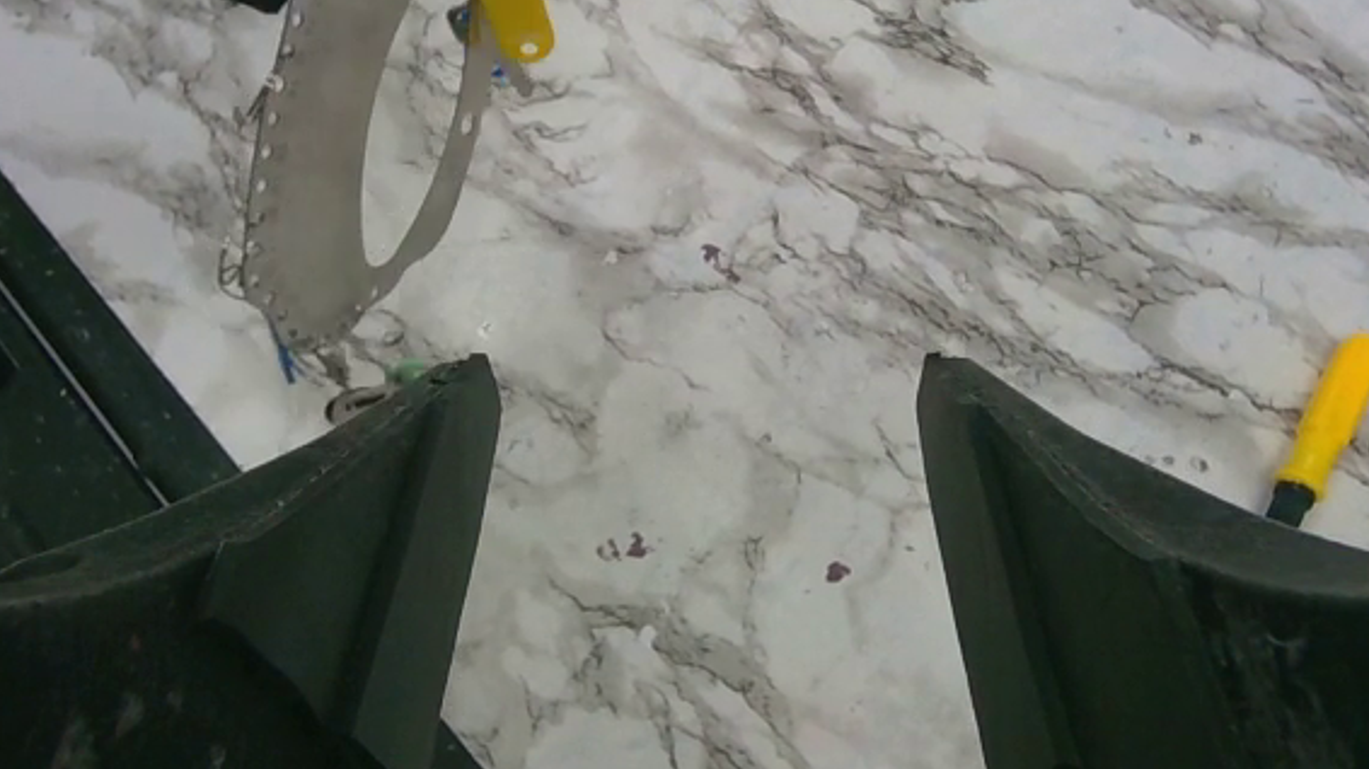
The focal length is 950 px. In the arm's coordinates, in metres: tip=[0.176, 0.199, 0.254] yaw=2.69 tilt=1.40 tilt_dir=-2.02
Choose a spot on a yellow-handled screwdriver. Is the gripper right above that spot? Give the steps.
Yellow-handled screwdriver: pixel (1343, 395)
Going straight down, the gripper lands at: (740, 636)
Gap right in the picture ≈ 0.247 m
Gap up in the picture ≈ 0.085 m
Picture right, in the arm's axes = (cos(yaw), sin(yaw)) = (cos(2.69), sin(2.69)) = (-0.900, 0.436)
Picture up, in the arm's axes = (-sin(yaw), cos(yaw)) = (-0.436, -0.900)
Move = gap right × picture right + gap up × picture up = 0.247 × (-0.900, 0.436) + 0.085 × (-0.436, -0.900) = (-0.259, 0.031) m
Goal = tip + move = (0.176, 0.199) + (-0.259, 0.031) = (-0.083, 0.230) m
Length of the move = √((-0.259)² + 0.031²) = 0.261 m
Lined up (within 0.02 m)? 0.261 ≥ 0.02, so no
